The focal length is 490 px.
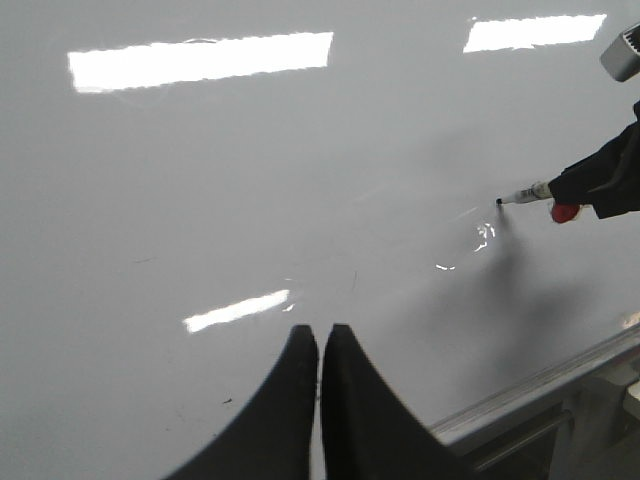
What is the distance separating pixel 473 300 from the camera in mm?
443

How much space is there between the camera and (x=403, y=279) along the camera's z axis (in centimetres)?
41.9

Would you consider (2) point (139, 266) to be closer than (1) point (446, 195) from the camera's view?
Yes

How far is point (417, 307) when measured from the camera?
0.418 m

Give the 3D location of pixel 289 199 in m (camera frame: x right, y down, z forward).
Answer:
(-0.025, -0.016, 0.394)

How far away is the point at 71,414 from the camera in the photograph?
0.301 meters

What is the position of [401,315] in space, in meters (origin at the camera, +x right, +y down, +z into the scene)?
(0.067, 0.079, 0.410)

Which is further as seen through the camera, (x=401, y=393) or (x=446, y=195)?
(x=446, y=195)

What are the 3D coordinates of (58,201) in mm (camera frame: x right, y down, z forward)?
(-172, -12, 325)

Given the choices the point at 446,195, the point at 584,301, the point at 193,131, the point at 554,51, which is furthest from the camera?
the point at 554,51

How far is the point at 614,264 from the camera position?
528mm

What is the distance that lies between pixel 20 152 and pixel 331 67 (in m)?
0.252

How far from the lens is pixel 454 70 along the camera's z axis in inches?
19.72

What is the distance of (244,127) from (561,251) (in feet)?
1.115

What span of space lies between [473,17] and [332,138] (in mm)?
234

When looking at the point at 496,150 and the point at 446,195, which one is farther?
the point at 496,150

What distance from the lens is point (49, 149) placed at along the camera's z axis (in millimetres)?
330

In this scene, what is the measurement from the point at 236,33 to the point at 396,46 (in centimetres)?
15.8

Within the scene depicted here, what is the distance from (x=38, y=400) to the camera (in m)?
0.296

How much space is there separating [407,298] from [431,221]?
7.7cm

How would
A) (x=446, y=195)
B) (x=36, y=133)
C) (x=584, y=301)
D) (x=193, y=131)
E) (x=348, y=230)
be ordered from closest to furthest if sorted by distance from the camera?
(x=36, y=133) < (x=193, y=131) < (x=348, y=230) < (x=446, y=195) < (x=584, y=301)

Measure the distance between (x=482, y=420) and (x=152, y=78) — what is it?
378 mm

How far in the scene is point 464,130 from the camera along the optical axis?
48.9 centimetres
